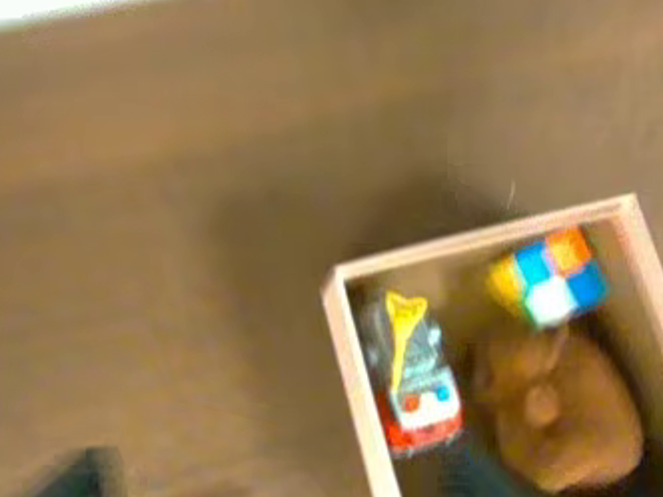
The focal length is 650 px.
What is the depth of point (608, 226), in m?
0.41
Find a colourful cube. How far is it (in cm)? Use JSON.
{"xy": [546, 280], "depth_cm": 43.4}
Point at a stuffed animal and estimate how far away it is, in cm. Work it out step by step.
Location: (550, 390)
Edge pixels: (518, 328), (595, 488)
Span in the image = sqrt((595 - 518)**2 + (488 - 328)**2) = 178 px
Real span ~ 10.5 cm
Distance from the camera = focal length * real span / span in the image = 650 * 10.5 / 178 = 38.3 cm
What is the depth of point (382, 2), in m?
0.55
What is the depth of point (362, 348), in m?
0.42
